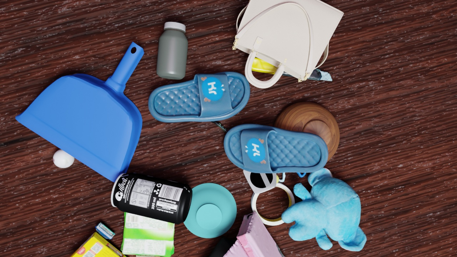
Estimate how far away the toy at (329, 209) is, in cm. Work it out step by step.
Edge pixels: (281, 214), (360, 214)
Actual span ≈ 16.4 cm
Apparent span = 360 - 281 = 79 px
Focal length ≈ 330 px
Depth = focal length × actual span / apparent span = 330 × 16.4 / 79 = 68.5 cm
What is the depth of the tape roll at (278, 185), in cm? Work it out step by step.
Edge pixels: (250, 202), (294, 202)
Actual span ≈ 9.6 cm
Apparent span = 294 - 250 = 44 px
Depth = focal length × actual span / apparent span = 330 × 9.6 / 44 = 72.0 cm
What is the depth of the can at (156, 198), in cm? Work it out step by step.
Edge pixels: (112, 188), (190, 206)
Actual span ≈ 16.1 cm
Apparent span = √((190 - 112)² + (206 - 188)²) = 80 px
Depth = focal length × actual span / apparent span = 330 × 16.1 / 80 = 66.4 cm
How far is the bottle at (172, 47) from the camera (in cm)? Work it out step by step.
Edge pixels: (175, 22), (170, 79)
Actual span ≈ 11.8 cm
Apparent span = √((175 - 170)² + (79 - 22)²) = 57 px
Depth = focal length × actual span / apparent span = 330 × 11.8 / 57 = 68.3 cm
